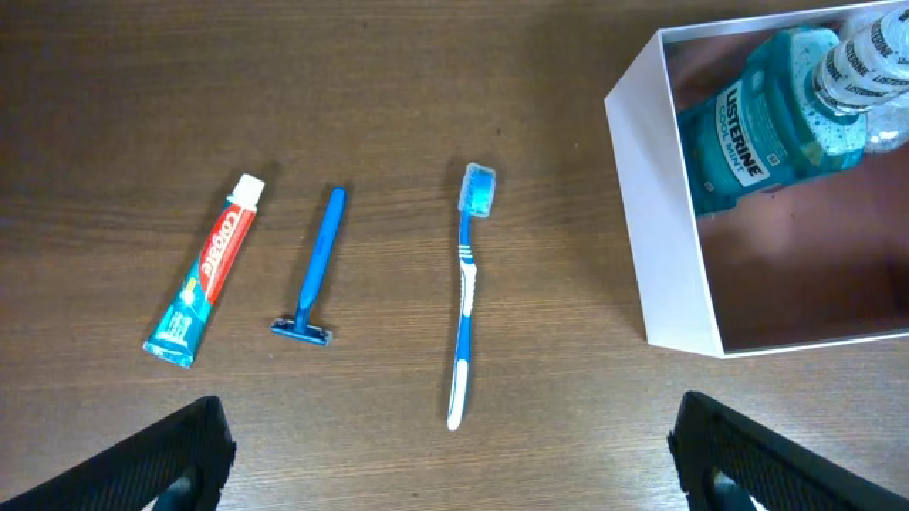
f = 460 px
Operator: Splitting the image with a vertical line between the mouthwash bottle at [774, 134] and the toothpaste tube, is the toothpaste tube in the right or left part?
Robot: left
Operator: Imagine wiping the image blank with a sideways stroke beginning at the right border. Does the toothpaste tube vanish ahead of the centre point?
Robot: no
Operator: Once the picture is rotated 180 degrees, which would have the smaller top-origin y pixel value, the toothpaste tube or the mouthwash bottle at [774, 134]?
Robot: the toothpaste tube
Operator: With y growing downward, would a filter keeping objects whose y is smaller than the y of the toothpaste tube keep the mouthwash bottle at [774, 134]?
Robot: yes
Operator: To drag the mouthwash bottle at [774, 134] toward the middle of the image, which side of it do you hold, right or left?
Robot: left
